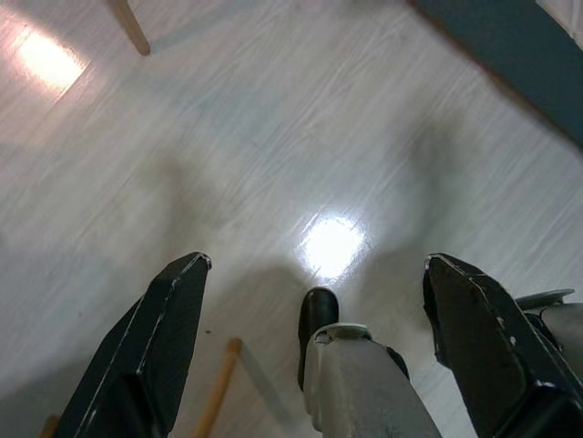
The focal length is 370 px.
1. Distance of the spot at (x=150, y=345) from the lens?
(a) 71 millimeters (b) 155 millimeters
(a)
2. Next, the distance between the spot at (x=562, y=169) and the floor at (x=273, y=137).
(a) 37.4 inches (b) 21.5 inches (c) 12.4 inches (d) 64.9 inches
(b)
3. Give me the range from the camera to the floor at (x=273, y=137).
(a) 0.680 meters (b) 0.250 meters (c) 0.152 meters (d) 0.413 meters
(a)
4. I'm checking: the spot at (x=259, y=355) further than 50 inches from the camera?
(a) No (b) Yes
(a)
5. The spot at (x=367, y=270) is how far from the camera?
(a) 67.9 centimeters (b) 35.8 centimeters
(a)
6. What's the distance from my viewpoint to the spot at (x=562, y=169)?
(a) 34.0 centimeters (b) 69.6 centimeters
(b)
